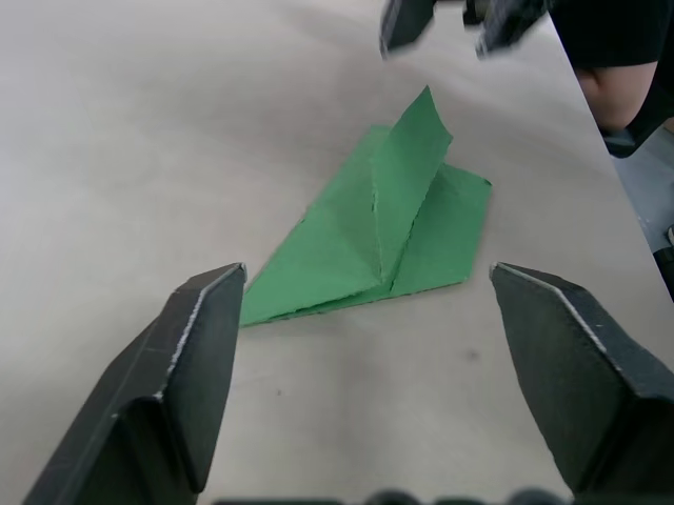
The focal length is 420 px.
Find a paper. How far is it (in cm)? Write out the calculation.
Position in the image: (392, 230)
Edges: (320, 195), (438, 286)
Apparent size = √((438 - 320)² + (286 - 195)²) = 149 px
Physical size ≈ 6.3 cm
Distance = focal length · physical size / apparent size = 420 · 6.3 / 149 = 17.8 cm
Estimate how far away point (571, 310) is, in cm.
7.1
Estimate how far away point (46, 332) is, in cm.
11.8
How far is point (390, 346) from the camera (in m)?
0.14
